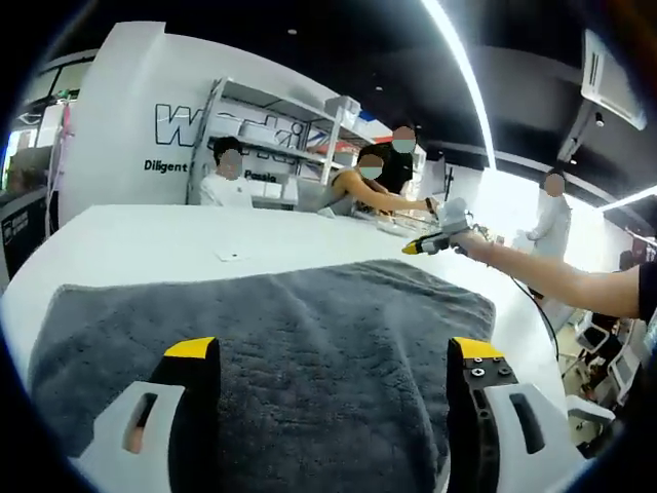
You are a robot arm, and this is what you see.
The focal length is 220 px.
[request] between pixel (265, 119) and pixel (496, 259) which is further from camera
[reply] It's pixel (265, 119).
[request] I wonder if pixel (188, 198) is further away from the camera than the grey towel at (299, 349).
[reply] yes
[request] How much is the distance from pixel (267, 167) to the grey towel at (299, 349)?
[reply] It's about 2.86 m.
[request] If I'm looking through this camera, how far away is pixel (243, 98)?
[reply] Estimated at 1.91 m.
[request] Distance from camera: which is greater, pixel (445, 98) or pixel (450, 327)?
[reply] Pixel (445, 98) is the more distant one.
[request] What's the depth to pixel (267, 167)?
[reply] That's 2.67 m.
